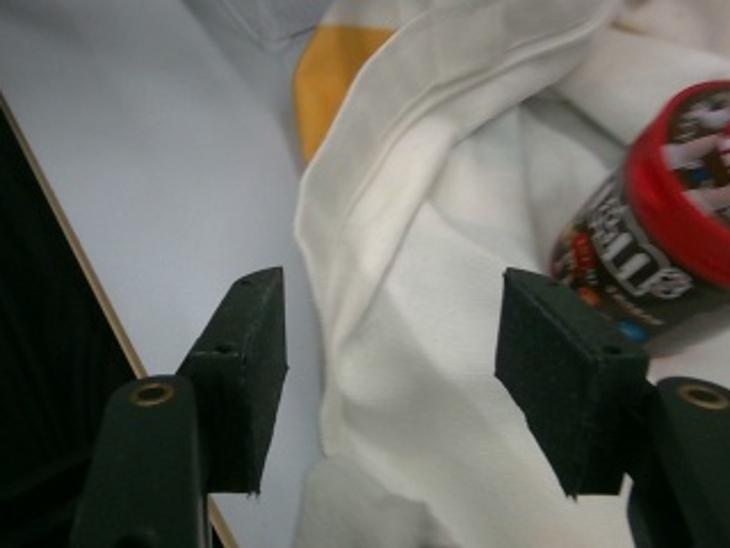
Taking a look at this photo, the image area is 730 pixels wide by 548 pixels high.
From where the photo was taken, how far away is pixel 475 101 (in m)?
0.194

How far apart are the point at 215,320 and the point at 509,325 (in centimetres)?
5.6

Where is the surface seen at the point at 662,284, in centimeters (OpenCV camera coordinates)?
(8.7, 0.3, 14.7)

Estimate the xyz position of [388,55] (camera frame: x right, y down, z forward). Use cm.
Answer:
(0.8, -7.3, 16.6)

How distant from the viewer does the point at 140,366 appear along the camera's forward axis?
174 millimetres

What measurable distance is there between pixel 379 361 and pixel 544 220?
0.307 ft

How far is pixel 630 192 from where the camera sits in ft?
0.475

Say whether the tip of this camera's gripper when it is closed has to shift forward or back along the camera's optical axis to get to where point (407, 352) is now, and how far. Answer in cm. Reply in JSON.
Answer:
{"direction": "forward", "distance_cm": 6.0}

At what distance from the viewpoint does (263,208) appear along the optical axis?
0.205m

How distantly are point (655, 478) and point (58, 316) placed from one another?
285 mm

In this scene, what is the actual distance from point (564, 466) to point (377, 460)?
0.093 meters

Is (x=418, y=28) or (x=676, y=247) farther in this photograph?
(x=418, y=28)

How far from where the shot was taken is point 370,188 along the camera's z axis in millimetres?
180

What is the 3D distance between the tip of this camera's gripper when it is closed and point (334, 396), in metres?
0.069

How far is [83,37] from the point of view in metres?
0.242

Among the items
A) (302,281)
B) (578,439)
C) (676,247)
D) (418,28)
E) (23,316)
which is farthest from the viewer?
(23,316)

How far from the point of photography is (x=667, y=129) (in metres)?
0.139

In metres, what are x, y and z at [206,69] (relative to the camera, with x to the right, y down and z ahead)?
(-0.077, -0.099, 0.238)

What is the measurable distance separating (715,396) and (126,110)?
9.44 inches

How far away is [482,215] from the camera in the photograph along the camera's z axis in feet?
0.616

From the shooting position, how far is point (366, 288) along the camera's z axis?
0.566 ft

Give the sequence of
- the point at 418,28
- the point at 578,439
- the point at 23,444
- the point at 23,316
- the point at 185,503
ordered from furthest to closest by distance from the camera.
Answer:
the point at 23,316
the point at 23,444
the point at 418,28
the point at 578,439
the point at 185,503

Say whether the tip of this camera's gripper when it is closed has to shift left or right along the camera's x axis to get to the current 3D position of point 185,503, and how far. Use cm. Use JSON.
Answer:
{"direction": "left", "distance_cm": 2.4}

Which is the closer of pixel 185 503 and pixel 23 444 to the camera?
pixel 185 503

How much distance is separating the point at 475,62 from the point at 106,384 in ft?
0.756

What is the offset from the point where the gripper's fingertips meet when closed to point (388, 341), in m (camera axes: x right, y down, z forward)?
(0.003, 0.017, 0.064)
